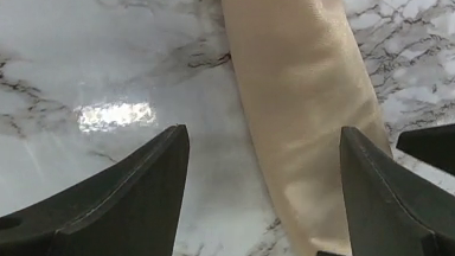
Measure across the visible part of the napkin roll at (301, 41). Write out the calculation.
Real span ≈ 5.1 cm
Opposite edges: (232, 59), (350, 30)
Apparent span = √((350 − 232)² + (59 − 30)²) = 122 px
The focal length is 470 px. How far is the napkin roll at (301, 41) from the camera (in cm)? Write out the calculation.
Depth = focal length × real span / apparent span = 470 × 5.1 / 122 = 19.6 cm
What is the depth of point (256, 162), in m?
0.240
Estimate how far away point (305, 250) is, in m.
0.249
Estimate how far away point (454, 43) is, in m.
0.315
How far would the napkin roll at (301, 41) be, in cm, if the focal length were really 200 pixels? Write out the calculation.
Depth = focal length × real span / apparent span = 200 × 5.1 / 122 = 8.4 cm
